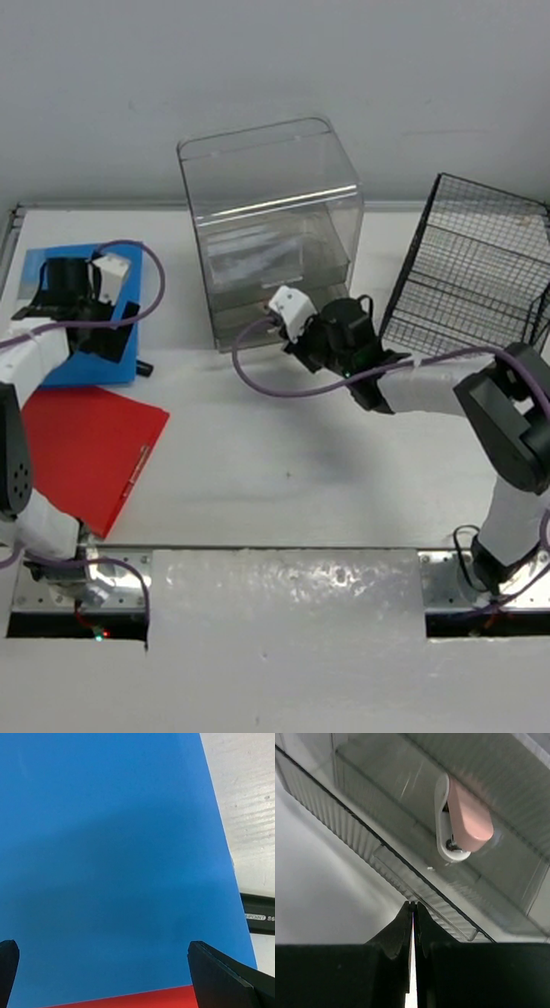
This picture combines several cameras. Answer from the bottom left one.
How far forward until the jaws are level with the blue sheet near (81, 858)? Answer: 7.6 centimeters
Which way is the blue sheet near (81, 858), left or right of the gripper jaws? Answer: Left
